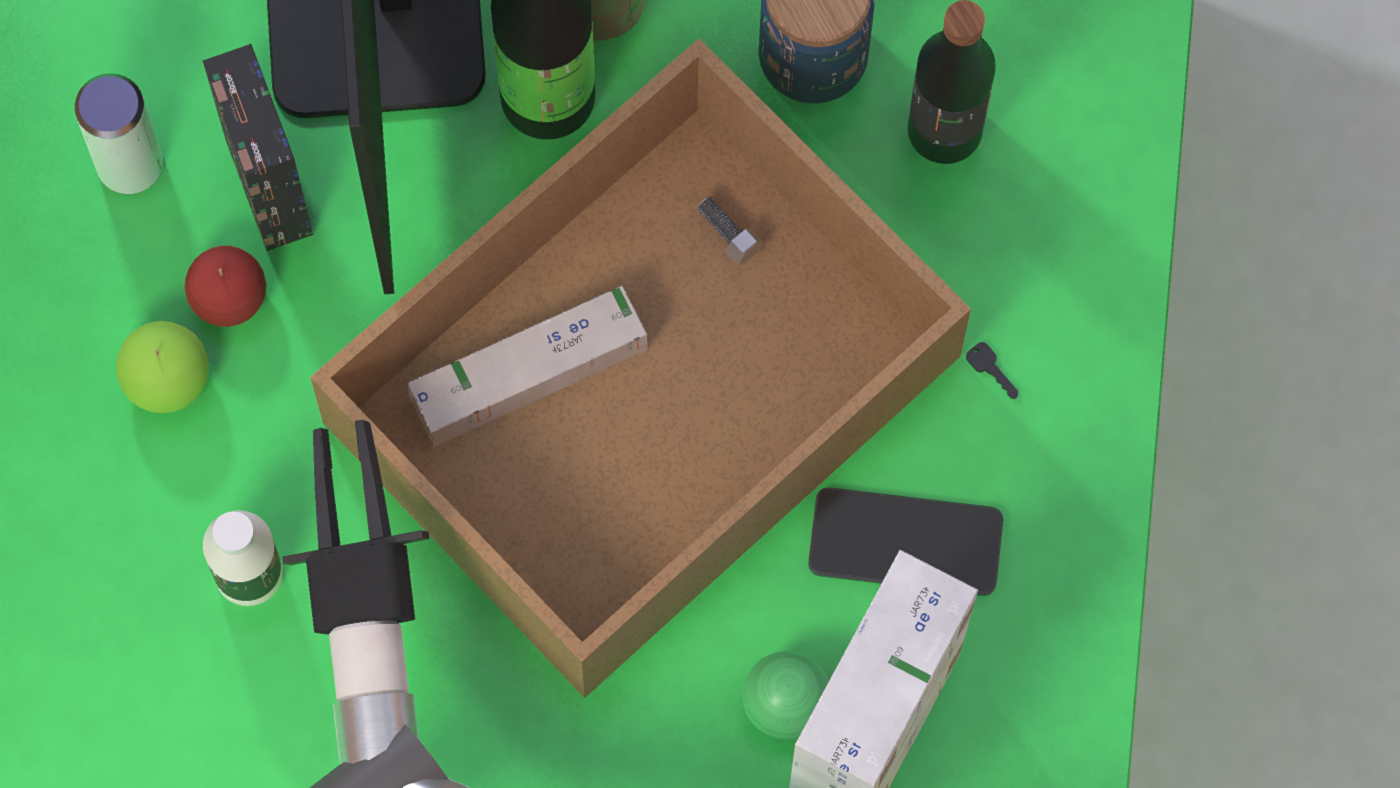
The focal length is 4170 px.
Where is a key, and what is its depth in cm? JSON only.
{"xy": [989, 366], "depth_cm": 325.9}
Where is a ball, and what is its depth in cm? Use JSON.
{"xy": [783, 693], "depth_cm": 311.7}
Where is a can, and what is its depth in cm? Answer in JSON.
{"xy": [119, 133], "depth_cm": 317.4}
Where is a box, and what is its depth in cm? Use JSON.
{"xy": [885, 680], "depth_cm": 297.8}
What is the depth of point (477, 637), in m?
3.20
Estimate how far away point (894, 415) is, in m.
3.25
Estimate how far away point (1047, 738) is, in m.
3.18
